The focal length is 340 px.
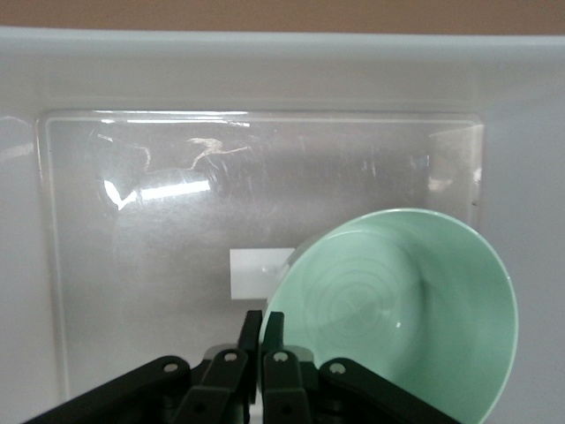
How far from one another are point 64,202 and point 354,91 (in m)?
0.198

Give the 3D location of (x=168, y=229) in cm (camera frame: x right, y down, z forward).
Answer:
(-7.9, 0.9, 23.2)

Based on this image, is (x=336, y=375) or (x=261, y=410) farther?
(x=261, y=410)

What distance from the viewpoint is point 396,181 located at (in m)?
0.237

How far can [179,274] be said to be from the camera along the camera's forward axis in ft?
0.773

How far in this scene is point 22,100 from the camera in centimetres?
19.2

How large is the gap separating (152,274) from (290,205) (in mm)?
106

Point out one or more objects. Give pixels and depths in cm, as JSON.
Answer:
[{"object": "white label", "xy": [255, 272], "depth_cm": 23.8}, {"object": "box floor", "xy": [133, 265], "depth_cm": 23.3}, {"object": "bowl", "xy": [406, 309], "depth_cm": 20.3}]

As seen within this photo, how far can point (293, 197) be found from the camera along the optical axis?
0.768 ft

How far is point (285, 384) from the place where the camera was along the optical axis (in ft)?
0.321

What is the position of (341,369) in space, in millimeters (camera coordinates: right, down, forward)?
(18, 49, 108)

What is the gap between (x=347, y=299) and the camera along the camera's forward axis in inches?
7.89

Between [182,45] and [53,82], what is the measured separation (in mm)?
84

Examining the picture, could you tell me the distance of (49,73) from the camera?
0.157 meters

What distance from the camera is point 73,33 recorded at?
124 millimetres

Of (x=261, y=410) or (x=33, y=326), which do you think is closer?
(x=261, y=410)

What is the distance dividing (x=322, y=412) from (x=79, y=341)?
20.3 cm

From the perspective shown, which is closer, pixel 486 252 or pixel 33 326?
pixel 486 252
